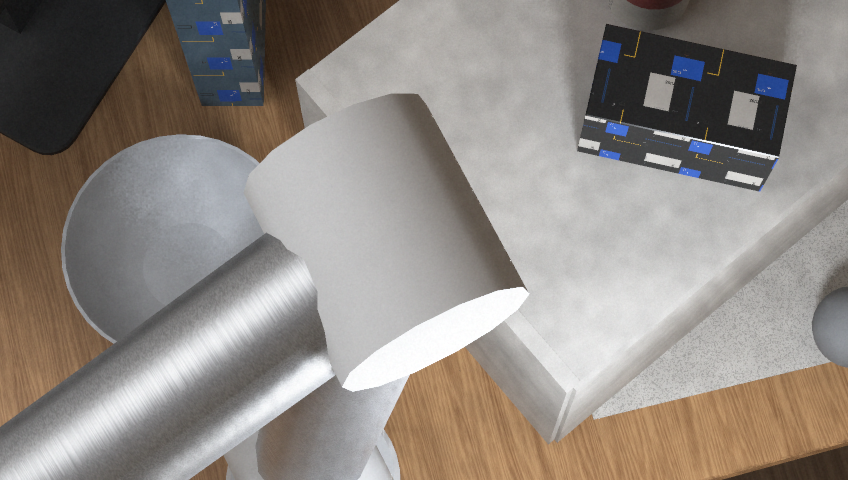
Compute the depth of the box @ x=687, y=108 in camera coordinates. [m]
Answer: roughly 1.30m
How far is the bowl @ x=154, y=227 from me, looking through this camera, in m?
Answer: roughly 1.58m
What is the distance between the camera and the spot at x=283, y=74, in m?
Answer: roughly 1.62m
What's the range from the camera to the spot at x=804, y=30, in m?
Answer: roughly 1.40m
